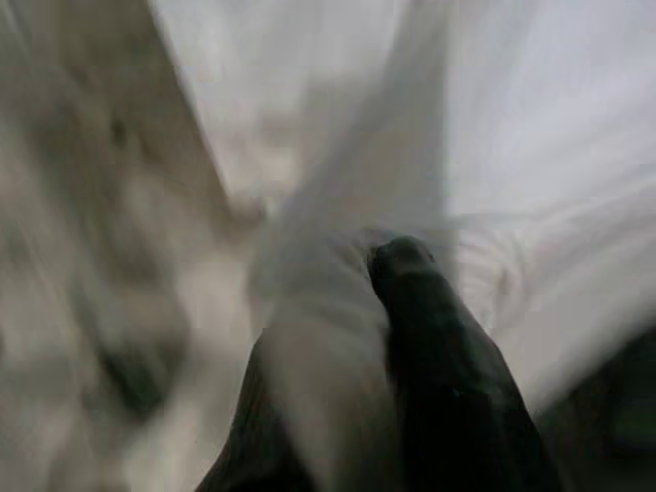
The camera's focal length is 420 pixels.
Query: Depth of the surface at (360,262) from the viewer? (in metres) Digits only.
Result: 0.082
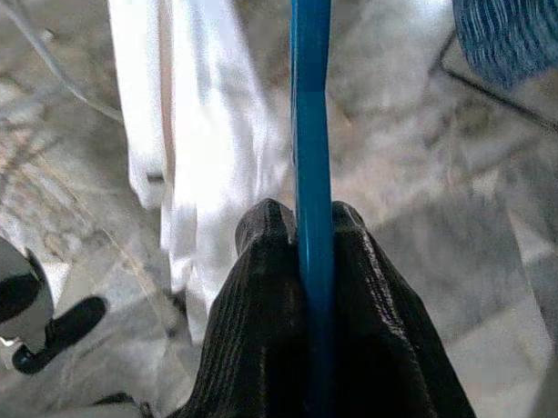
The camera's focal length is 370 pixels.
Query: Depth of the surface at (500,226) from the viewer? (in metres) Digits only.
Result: 0.889
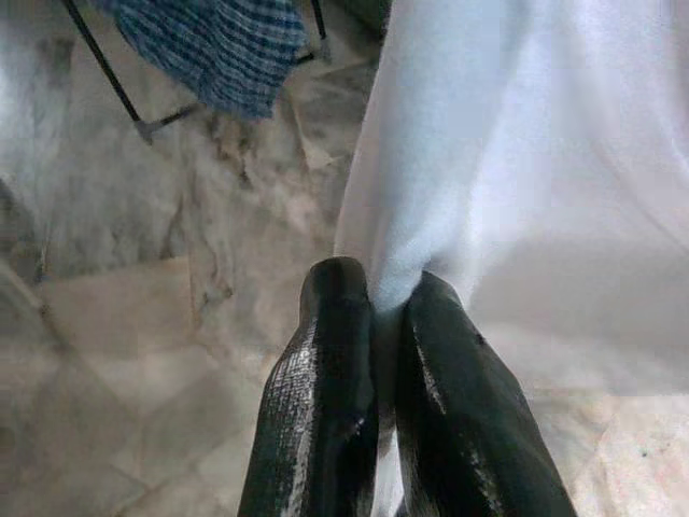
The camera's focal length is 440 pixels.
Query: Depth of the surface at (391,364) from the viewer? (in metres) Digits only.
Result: 0.074
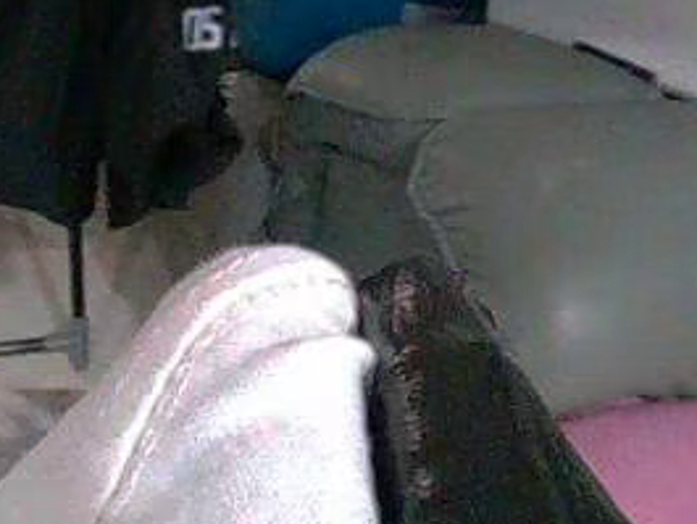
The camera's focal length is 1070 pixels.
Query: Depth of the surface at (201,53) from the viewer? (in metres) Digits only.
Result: 0.688
